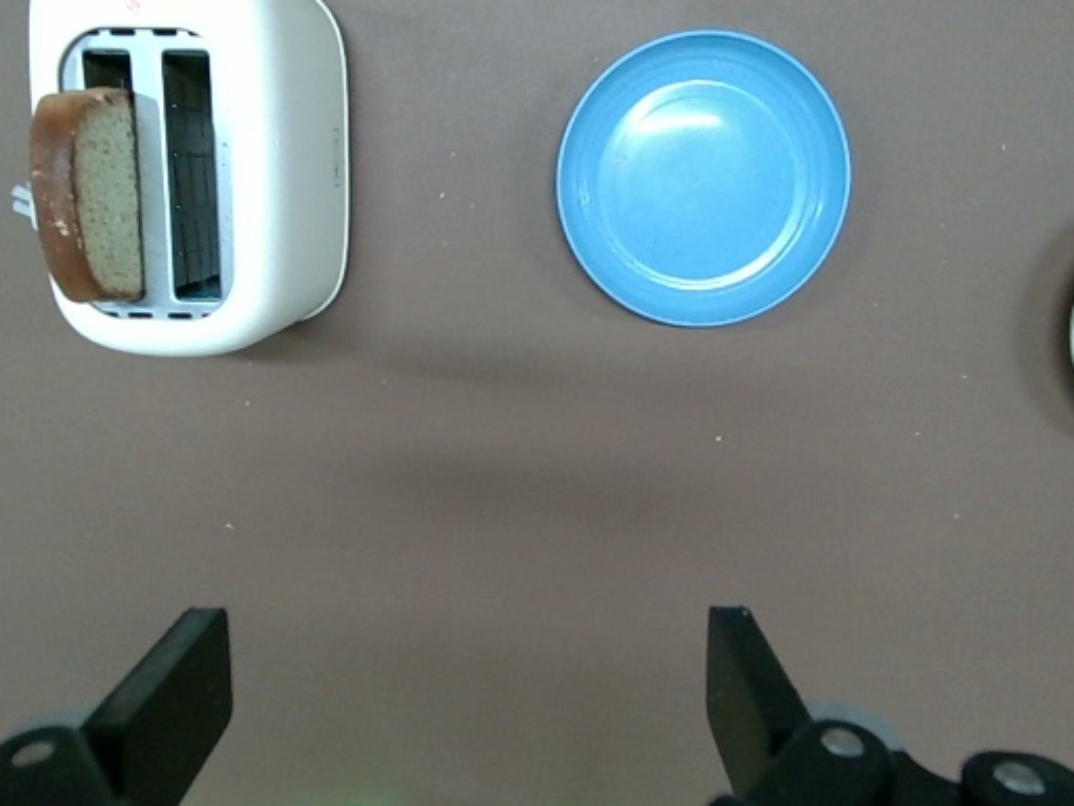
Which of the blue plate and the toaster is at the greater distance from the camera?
blue plate
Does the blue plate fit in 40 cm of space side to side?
yes
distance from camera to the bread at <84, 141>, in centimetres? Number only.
37.5
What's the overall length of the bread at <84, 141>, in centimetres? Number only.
9.6
